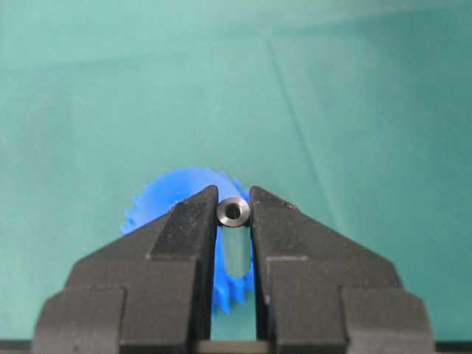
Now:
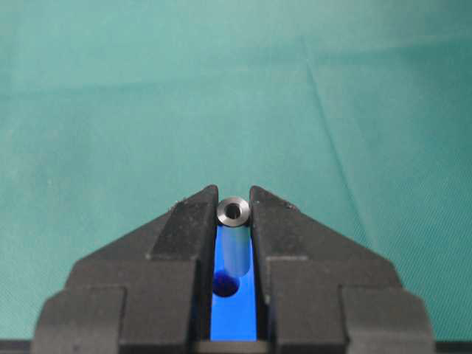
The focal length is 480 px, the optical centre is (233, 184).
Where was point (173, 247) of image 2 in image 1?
on the gripper
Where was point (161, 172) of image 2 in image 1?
[138, 135]
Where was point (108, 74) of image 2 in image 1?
[86, 53]
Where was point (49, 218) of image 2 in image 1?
[38, 179]
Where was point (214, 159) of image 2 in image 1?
[186, 122]
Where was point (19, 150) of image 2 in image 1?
[8, 122]
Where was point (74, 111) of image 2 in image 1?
[56, 87]
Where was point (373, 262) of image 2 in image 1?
on the gripper
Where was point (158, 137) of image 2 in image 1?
[134, 106]
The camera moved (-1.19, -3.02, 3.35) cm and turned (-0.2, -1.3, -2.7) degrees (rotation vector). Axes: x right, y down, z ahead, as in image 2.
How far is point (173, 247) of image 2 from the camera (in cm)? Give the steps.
In image 1: it moves with the camera, so can't triangulate
Depth ~ 10.3 cm
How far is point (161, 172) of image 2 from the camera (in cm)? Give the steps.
In image 1: (138, 135)
Lens distortion: small
Without the rotation = (138, 135) rotated by (0.2, 1.3, 2.7) degrees = (152, 129)
Disparity in y = 129 - 172 = -43 px
Pixels from centre = 129 - 184 = -55 px
Depth = (focal length * move down - pixels from centre * move ahead) / disparity = (480 * (-3.02) - (-55) * 3.35) / (-43) = (-1449.6 - (-184.25)) / (-43) = -1265.35 / (-43) = 29.4 cm
